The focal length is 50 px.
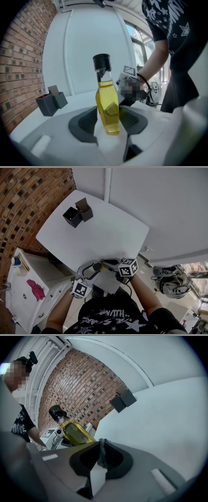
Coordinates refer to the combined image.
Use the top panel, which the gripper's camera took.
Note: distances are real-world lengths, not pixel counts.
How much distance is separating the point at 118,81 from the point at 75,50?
0.594m

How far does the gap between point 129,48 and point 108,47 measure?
1.117 ft

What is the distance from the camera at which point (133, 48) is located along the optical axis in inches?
24.25

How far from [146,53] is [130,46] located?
1.027m

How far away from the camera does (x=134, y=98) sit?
16.6 cm

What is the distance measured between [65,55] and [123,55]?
73.3cm

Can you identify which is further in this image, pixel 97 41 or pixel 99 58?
pixel 97 41

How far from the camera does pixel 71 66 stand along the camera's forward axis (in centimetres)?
46.1

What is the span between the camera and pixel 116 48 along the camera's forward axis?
1.954 feet

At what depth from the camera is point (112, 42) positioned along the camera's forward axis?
571 mm

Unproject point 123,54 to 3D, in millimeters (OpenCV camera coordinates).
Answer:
(244, -402, 634)

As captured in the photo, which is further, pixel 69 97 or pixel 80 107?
pixel 69 97

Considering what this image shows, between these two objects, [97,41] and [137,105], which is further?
[97,41]

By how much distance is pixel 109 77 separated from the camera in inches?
3.37

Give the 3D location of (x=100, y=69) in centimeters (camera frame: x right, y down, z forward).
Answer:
(-1.0, -2.1, 8.1)

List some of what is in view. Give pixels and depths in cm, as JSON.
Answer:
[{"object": "bottle", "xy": [107, 101], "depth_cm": 8.2}]

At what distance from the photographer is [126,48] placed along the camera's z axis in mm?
644

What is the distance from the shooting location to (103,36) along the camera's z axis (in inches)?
20.50
